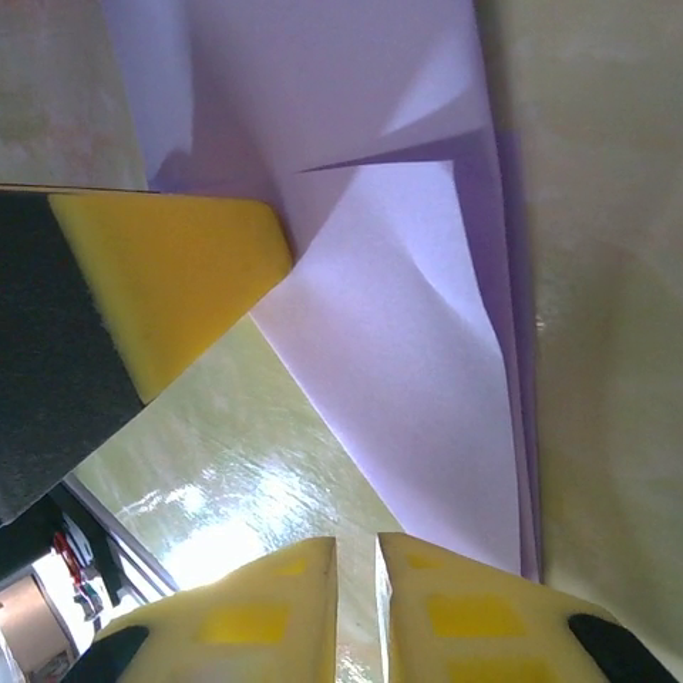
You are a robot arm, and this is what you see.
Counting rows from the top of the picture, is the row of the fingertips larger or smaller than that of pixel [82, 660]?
smaller

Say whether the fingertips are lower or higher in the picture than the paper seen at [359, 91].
lower

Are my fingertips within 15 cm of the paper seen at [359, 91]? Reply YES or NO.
YES

